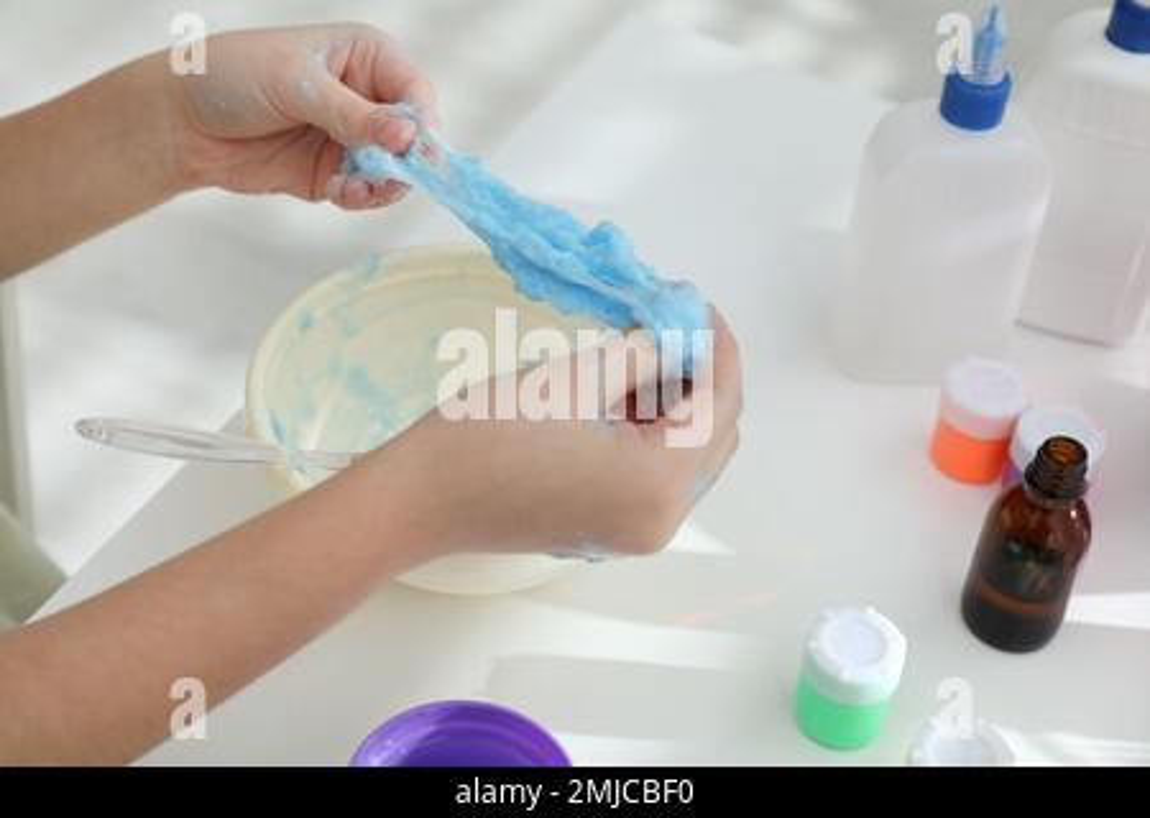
**Question:** how long is the thing, the brown glass bottle at (x=1031, y=553)
[centimetres] Leave out the unit.
**Answer:** 9.0

**Question:** Would you mind estimating how wide the clear plastic container at (x=939, y=244) is in centimetres? Leave out the unit.
**Answer:** 7.9

**Question:** width of the brown glass bottle at (x=1031, y=553) in centimetres? Leave out the unit.
**Answer:** 4.1

